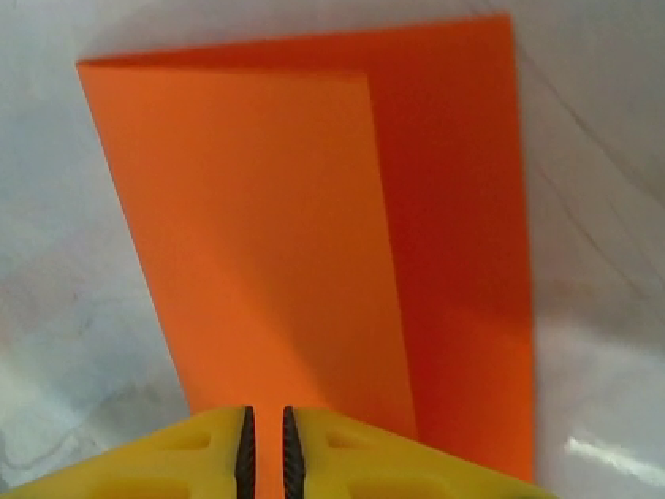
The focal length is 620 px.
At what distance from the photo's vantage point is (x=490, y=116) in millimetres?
84

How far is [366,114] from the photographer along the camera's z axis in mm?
80

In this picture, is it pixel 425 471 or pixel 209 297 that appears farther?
pixel 209 297

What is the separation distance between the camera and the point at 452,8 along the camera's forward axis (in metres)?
0.084

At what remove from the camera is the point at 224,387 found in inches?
5.73

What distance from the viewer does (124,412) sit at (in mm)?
219

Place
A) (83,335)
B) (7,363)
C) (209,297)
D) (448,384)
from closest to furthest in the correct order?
(448,384), (209,297), (83,335), (7,363)

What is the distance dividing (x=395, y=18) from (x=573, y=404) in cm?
6.8

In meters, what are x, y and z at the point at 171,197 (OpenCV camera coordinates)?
(-0.033, -0.011, 0.124)

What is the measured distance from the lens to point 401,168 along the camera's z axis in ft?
0.275

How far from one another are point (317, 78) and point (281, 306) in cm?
4.5

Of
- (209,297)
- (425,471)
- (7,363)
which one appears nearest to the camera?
(425,471)

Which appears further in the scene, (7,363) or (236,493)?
(7,363)

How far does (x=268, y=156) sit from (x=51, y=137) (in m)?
0.088

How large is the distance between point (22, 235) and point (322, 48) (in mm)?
147

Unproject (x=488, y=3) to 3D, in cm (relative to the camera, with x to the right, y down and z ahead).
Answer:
(2.0, -3.2, 8.1)

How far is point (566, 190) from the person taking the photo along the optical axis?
0.089 metres

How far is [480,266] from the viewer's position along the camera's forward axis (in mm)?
93

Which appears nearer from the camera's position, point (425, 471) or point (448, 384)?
point (425, 471)

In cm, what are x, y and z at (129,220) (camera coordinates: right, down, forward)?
(-4.8, -0.7, 14.4)

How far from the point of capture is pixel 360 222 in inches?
3.53

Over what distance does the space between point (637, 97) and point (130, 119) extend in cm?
9.0
